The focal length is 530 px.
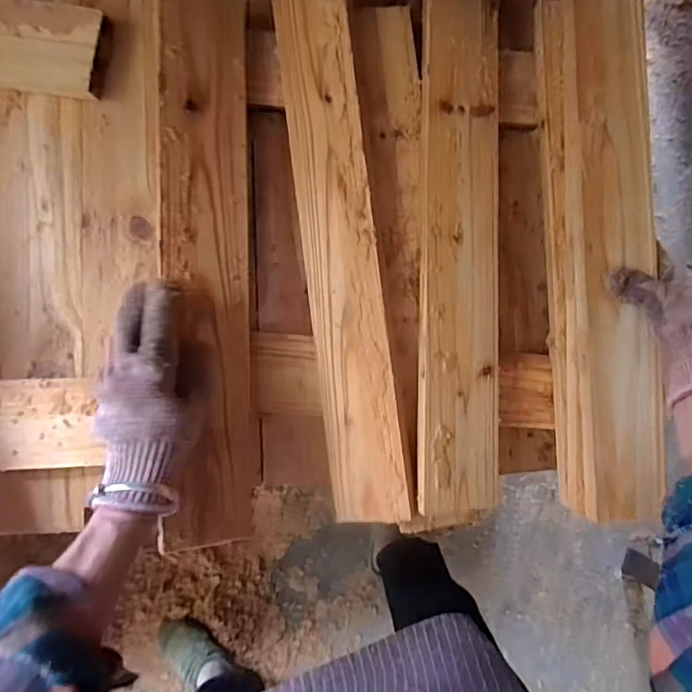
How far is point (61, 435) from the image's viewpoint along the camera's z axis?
472mm

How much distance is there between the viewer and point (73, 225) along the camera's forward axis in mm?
489

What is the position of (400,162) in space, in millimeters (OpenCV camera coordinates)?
(53, -171, 476)

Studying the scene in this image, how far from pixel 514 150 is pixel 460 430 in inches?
11.33

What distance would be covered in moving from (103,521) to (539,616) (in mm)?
1031

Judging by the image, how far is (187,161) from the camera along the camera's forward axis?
46.7cm

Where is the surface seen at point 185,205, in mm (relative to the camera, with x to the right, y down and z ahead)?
(-132, -121, 467)

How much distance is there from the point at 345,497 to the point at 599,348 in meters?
0.259

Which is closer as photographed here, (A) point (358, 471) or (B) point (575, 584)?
(A) point (358, 471)

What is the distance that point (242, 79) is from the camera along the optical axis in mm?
480

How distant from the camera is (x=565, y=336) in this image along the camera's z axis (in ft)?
1.536

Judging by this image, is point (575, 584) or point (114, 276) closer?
point (114, 276)

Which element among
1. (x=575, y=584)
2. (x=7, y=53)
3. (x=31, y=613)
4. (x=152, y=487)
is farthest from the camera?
(x=575, y=584)

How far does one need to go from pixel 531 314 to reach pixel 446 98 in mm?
223

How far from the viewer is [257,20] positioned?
52.3cm

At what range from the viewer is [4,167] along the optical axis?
0.490 m

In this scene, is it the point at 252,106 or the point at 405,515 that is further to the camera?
the point at 252,106

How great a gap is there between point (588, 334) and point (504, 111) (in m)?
0.242

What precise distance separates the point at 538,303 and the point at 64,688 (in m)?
0.457

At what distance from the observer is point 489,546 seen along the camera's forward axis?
108.8cm

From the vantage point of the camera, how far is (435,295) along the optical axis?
45.5cm

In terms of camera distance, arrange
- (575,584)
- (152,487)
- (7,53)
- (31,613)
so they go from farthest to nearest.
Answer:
(575,584), (7,53), (152,487), (31,613)

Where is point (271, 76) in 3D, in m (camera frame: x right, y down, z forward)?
(-0.067, -0.257, 0.501)
